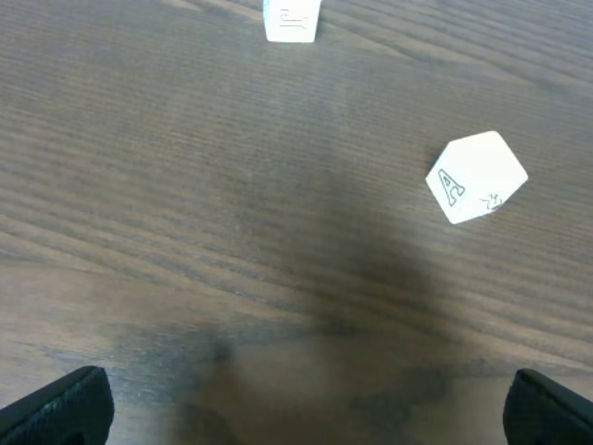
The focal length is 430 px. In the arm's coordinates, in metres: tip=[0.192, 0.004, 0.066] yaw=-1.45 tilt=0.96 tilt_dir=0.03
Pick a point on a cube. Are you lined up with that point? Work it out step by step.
Cube: pixel (477, 176)
Going straight down, the gripper lands at: (273, 425)
Gap right in the picture ≈ 0.085 m
Gap up in the picture ≈ 0.104 m
Picture right, in the arm's axes = (cos(yaw), sin(yaw)) = (cos(-1.45), sin(-1.45)) = (0.121, -0.993)
Picture up, in the arm's axes = (-sin(yaw), cos(yaw)) = (0.993, 0.121)
Move = gap right × picture right + gap up × picture up = 0.085 × (0.121, -0.993) + 0.104 × (0.993, 0.121) = (0.114, -0.072) m
New position = tip + move = (0.192, 0.004) + (0.114, -0.072) = (0.306, -0.068) m
Length of the move = √(0.114² + (-0.072)²) = 0.135 m
Lined up (within 0.02 m)? 0.135 ≥ 0.02, so no
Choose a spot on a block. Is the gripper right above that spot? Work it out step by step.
Block: pixel (297, 27)
Going straight down, the gripper lands at: (273, 425)
Gap right in the picture ≈ 0.002 m
Gap up in the picture ≈ 0.218 m
Picture right, in the arm's axes = (cos(yaw), sin(yaw)) = (cos(-1.45), sin(-1.45)) = (0.121, -0.993)
Picture up, in the arm's axes = (-sin(yaw), cos(yaw)) = (0.993, 0.121)
Move = gap right × picture right + gap up × picture up = 0.002 × (0.121, -0.993) + 0.218 × (0.993, 0.121) = (0.217, 0.024) m
New position = tip + move = (0.192, 0.004) + (0.217, 0.024) = (0.409, 0.028) m
Length of the move = √(0.217² + 0.024²) = 0.218 m
Lined up (within 0.02 m)? 0.218 ≥ 0.02, so no
